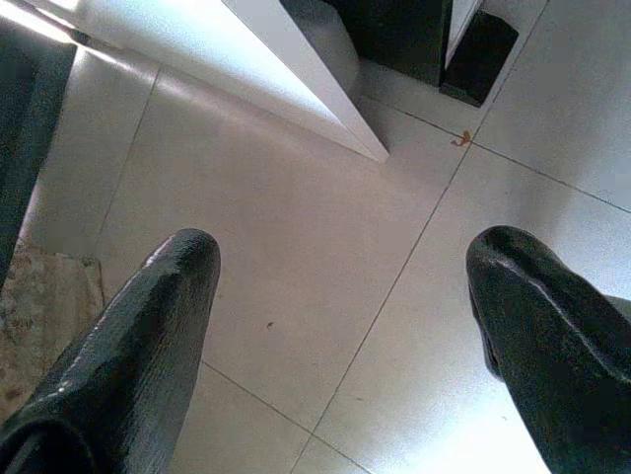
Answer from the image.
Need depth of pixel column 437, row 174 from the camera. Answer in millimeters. 665
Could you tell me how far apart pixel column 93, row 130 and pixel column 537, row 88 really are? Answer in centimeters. 87.3
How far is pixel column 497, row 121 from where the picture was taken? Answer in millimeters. 635
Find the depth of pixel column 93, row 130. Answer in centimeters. 88.1
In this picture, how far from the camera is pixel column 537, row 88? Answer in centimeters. 61.6
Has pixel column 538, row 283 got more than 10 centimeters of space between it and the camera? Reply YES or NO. NO
